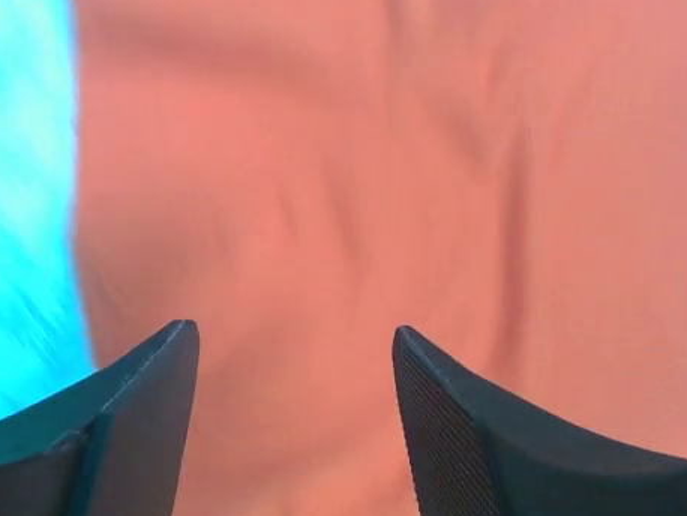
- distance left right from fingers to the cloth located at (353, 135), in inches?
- 1.0 inches right, more or less.
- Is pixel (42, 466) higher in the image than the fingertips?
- No.
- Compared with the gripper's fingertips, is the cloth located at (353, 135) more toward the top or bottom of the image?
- The cloth located at (353, 135) is closer to the top edge than the gripper's fingertips.
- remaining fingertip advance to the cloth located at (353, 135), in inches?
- Looks like 4.7 inches.
